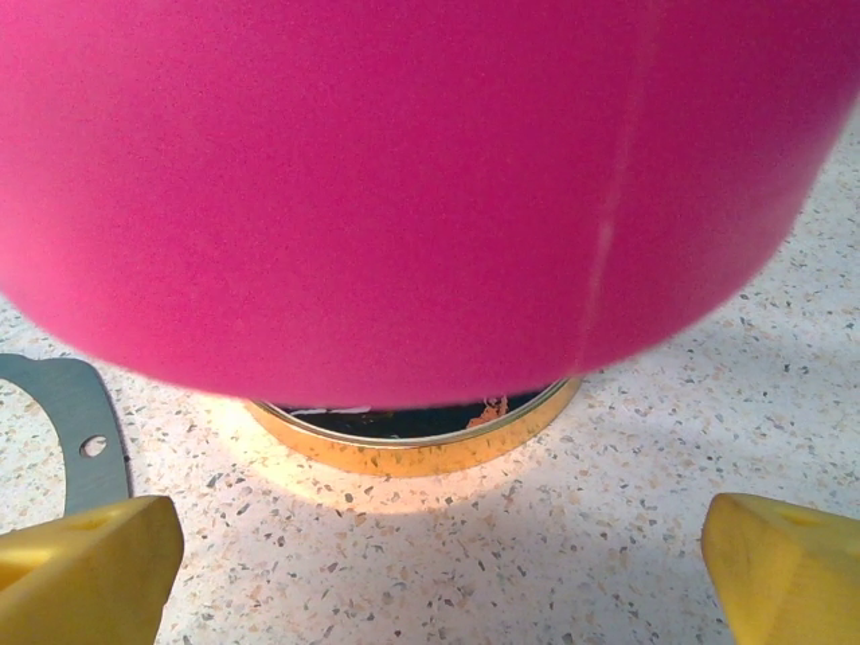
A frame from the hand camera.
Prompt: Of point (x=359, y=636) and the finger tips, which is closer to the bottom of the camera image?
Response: point (x=359, y=636)

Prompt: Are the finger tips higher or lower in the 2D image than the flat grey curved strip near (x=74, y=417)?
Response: lower

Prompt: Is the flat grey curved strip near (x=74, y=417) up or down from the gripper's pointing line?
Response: down

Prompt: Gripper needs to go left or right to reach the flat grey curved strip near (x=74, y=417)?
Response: left

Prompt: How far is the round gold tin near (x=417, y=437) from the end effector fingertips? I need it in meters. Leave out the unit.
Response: 0.073

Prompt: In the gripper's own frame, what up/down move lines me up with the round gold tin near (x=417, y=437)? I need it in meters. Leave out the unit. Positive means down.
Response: 0.032

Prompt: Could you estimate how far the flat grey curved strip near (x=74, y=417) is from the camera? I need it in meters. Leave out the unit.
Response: 0.198

